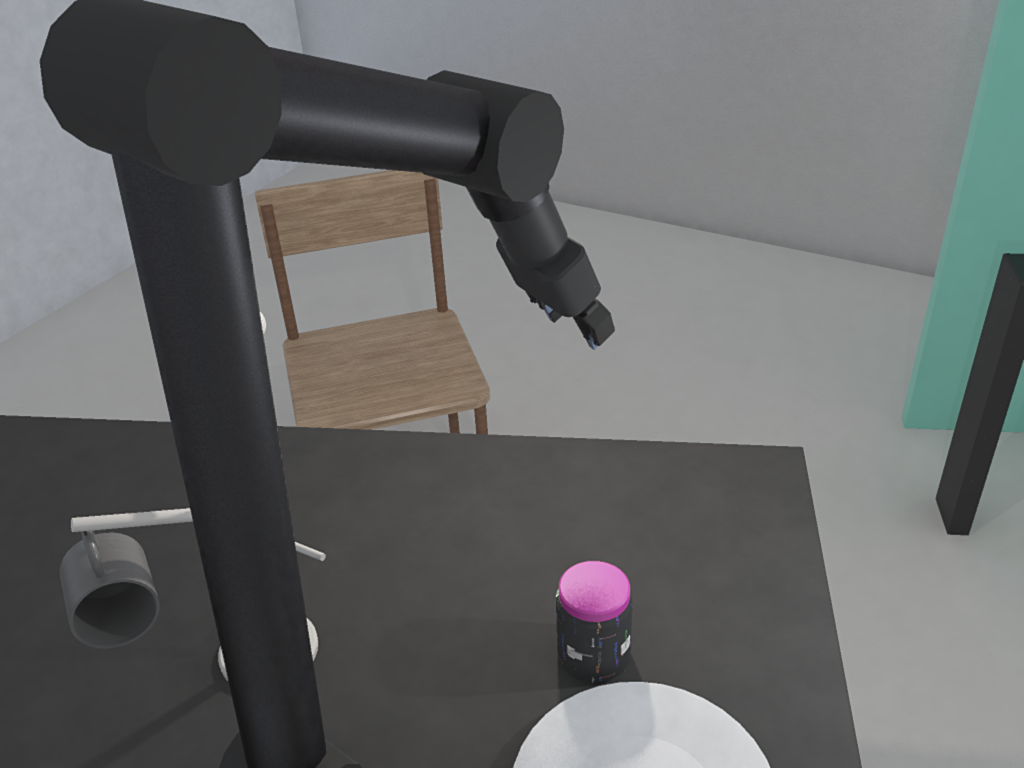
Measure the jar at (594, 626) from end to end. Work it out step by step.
True span: about 13.2 cm
Edges: (594, 561), (594, 681)
Span in pixels = 681 - 561 = 120 px
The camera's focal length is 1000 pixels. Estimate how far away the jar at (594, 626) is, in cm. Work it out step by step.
Distance from the camera = focal length * true span / span in pixels = 1000 * 13.2 / 120 = 110.0 cm
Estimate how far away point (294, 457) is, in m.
1.444
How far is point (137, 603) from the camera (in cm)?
103.2
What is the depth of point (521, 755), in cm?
101.0
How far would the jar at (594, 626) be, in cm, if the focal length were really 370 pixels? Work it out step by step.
Distance from the camera = focal length * true span / span in pixels = 370 * 13.2 / 120 = 40.7 cm
